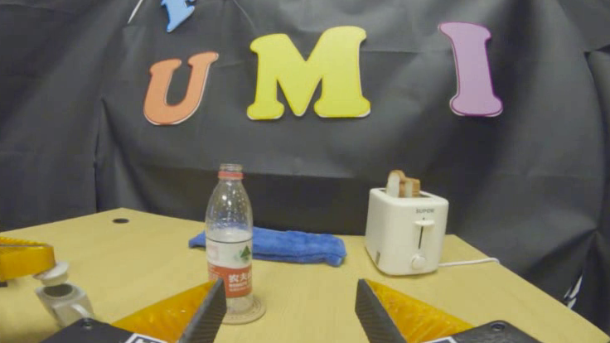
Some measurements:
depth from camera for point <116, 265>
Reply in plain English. Maybe 38.2 cm.
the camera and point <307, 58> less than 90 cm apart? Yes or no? yes
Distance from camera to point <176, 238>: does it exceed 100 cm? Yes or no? no
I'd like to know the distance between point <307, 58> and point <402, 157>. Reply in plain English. Close to 39.4 cm.
